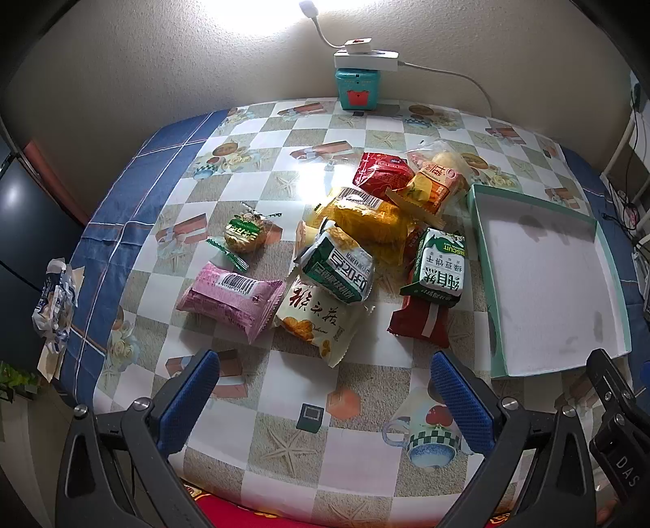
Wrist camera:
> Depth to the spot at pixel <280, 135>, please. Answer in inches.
15.3
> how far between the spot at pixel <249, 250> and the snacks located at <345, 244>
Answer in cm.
11.9
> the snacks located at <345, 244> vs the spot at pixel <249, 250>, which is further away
spot at pixel <249, 250>
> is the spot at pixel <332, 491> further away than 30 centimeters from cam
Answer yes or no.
No.
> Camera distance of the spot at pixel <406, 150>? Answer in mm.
338
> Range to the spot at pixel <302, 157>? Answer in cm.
35.1
